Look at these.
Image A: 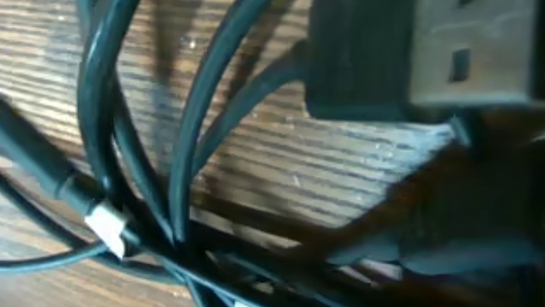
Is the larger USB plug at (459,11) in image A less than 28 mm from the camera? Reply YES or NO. NO
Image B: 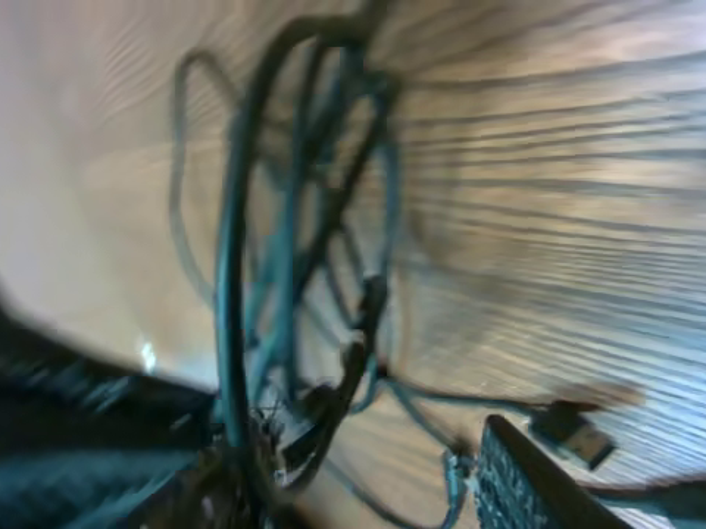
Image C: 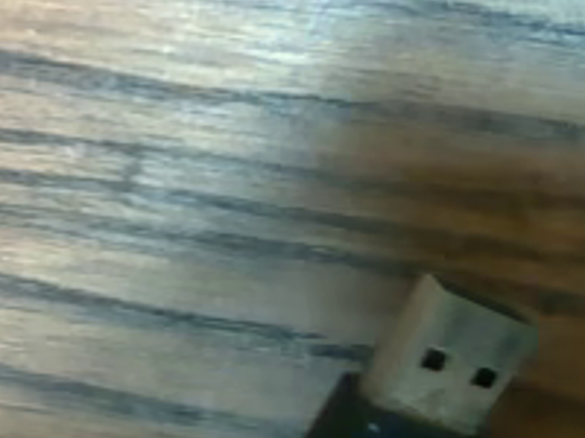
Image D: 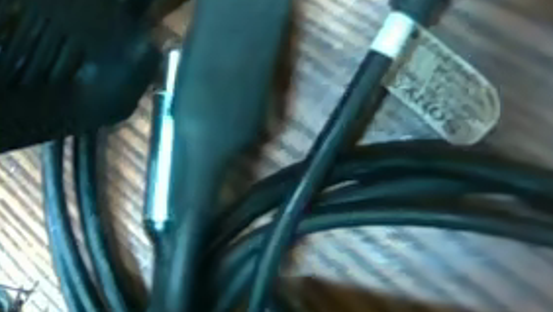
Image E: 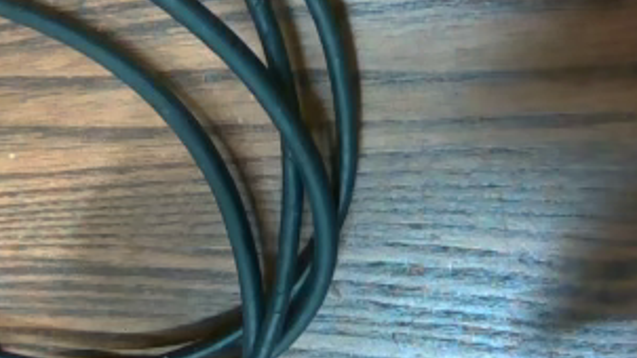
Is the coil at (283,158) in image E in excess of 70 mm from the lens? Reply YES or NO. YES
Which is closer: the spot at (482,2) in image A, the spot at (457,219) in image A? The spot at (482,2) in image A
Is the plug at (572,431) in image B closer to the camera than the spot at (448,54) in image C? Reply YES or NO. NO
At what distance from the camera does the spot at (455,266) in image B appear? 182 mm
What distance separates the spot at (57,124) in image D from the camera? 95 mm
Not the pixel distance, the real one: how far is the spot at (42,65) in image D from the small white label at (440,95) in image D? 59 mm
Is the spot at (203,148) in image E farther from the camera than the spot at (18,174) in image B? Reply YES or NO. NO
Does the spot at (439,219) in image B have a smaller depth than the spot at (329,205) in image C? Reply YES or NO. NO
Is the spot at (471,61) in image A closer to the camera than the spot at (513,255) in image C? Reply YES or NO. YES
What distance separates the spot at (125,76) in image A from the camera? 108 mm
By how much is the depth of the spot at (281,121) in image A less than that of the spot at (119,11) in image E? 21 mm
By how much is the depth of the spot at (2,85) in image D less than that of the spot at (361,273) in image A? 22 mm
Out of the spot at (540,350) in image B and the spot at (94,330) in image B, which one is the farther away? The spot at (94,330) in image B
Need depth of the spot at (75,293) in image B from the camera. 795 mm
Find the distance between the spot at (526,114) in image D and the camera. 97 mm
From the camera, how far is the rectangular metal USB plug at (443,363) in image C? 87 mm
